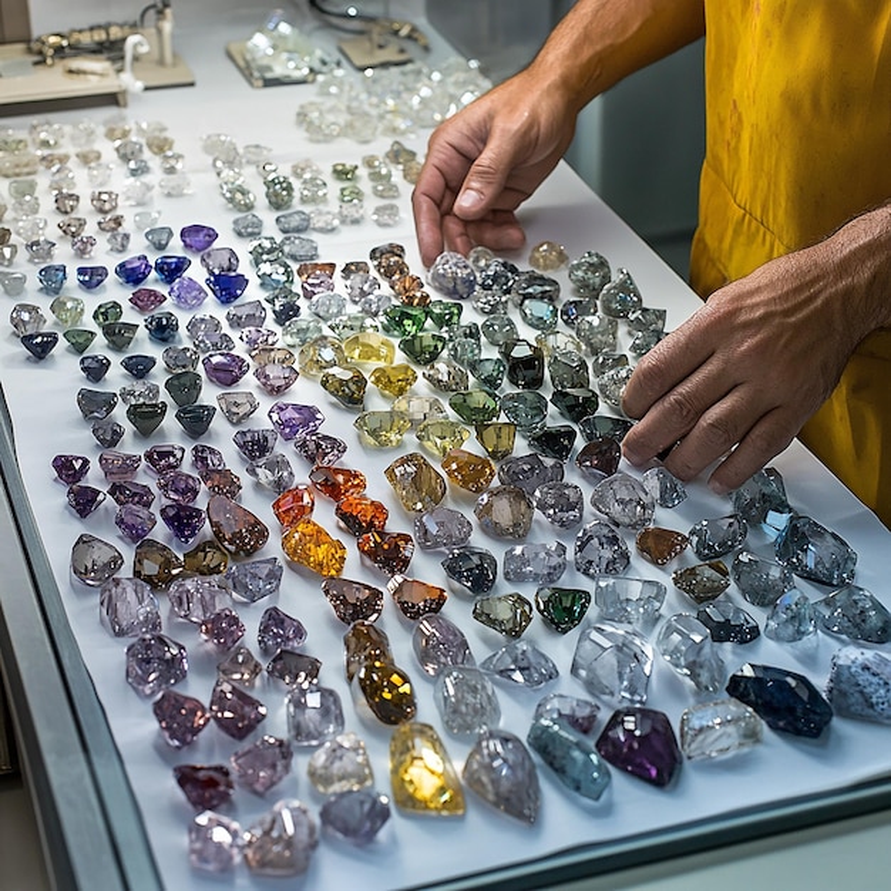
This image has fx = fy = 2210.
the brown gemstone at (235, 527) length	0.040 m
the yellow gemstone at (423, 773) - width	0.032 m
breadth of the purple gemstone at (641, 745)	0.044 m
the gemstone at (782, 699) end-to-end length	0.057 m
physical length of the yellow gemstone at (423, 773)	0.050 m
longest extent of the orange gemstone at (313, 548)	0.037 m
